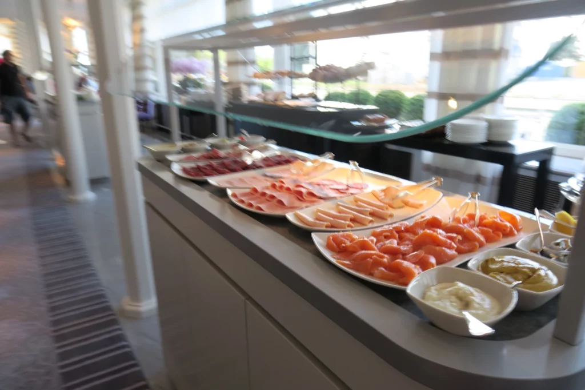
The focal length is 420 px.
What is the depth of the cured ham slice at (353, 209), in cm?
95.8
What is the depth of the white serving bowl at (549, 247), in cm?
75.5
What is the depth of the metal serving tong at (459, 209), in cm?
93.4
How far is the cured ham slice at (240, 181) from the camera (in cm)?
123.7
